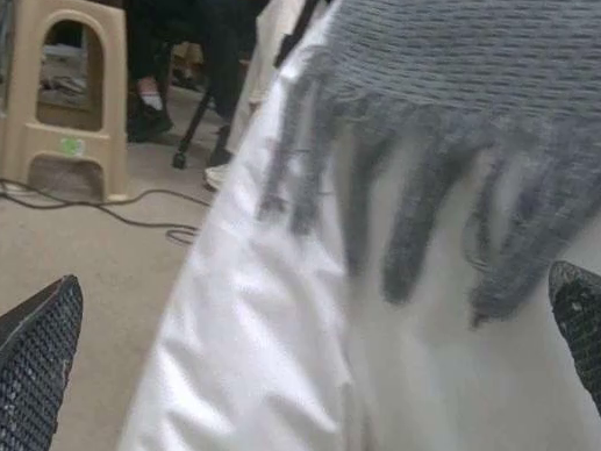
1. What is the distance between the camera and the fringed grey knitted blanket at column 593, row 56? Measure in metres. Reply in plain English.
The camera's distance to the fringed grey knitted blanket at column 593, row 56 comes out to 0.30 meters.
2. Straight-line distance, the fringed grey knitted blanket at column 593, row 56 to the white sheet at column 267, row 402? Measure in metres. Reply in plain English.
Taking depth into account, the fringed grey knitted blanket at column 593, row 56 and the white sheet at column 267, row 402 are 0.23 meters apart.
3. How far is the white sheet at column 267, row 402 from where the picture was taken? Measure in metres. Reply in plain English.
From where the picture was taken, the white sheet at column 267, row 402 is about 0.35 meters away.
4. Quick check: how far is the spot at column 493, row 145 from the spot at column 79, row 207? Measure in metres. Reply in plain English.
The 3D distance between the spot at column 493, row 145 and the spot at column 79, row 207 comes to 1.50 meters.
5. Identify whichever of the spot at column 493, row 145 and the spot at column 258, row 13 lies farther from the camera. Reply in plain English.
Seen from the camera, of the spot at column 493, row 145 and the spot at column 258, row 13 the further one is the spot at column 258, row 13.
